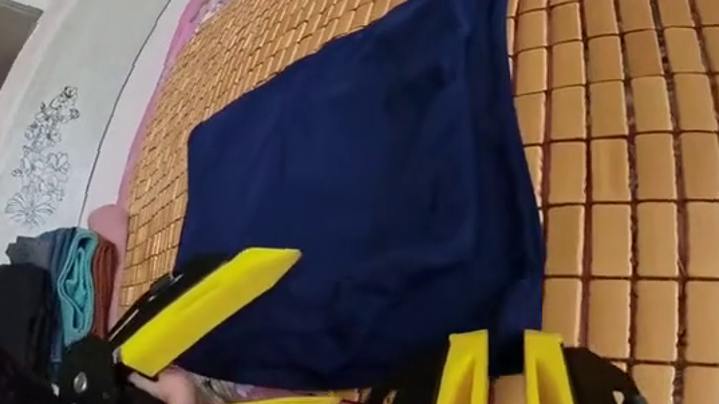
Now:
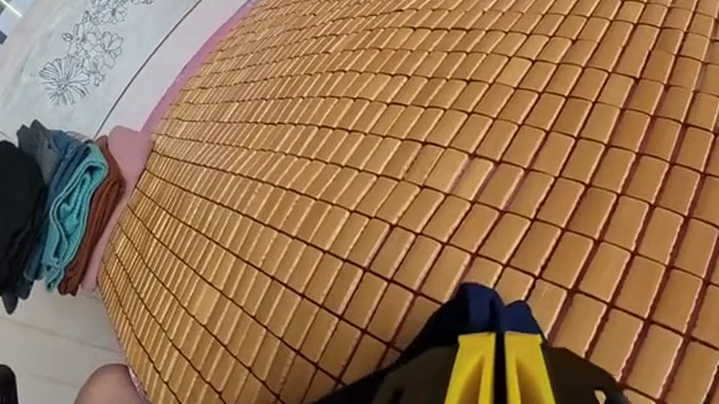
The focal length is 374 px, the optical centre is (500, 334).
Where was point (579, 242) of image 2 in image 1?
hidden
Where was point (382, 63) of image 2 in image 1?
[284, 27]
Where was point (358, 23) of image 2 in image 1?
[256, 23]
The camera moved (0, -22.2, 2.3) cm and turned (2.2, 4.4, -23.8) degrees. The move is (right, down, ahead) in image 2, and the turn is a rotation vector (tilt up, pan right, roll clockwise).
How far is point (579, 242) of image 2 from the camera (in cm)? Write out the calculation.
Same point in image 1: hidden, so can't triangulate
Depth by eye ~ 26.7 cm
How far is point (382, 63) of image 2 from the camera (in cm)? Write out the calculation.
Same point in image 1: (284, 27)
Lens distortion: too large to triangulate
Depth by eye ~ 38.4 cm
